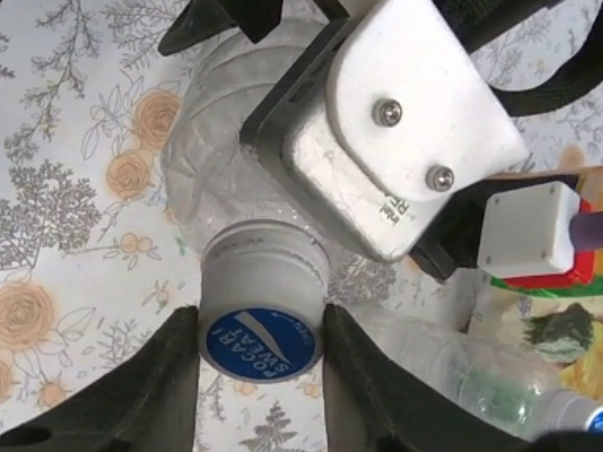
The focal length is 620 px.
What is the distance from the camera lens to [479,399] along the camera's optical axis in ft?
1.092

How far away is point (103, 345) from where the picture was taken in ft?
1.247

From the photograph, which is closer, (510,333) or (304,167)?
(304,167)

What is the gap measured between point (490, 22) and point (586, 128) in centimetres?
49.2

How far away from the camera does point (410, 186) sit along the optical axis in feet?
0.419

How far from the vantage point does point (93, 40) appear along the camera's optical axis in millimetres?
366

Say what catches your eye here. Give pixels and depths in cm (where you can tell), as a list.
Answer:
- blue round plastic screw cap (260, 344): 13.0 cm
- clear plastic bottle (218, 147)

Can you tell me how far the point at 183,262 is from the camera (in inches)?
15.95

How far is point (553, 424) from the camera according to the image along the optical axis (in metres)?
0.305

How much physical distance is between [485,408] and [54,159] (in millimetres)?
281

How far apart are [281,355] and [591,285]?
41.5 cm

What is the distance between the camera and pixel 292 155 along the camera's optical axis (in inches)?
4.75

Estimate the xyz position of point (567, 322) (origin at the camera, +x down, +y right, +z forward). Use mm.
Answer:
(70, 194, 458)

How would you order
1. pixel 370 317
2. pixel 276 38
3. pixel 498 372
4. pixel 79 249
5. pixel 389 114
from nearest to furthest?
1. pixel 389 114
2. pixel 276 38
3. pixel 498 372
4. pixel 79 249
5. pixel 370 317

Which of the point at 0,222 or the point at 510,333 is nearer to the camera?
the point at 0,222

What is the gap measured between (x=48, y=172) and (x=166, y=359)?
0.286 meters

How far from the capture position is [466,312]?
0.546 meters

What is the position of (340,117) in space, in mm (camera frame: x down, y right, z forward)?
(-20, 7, 118)
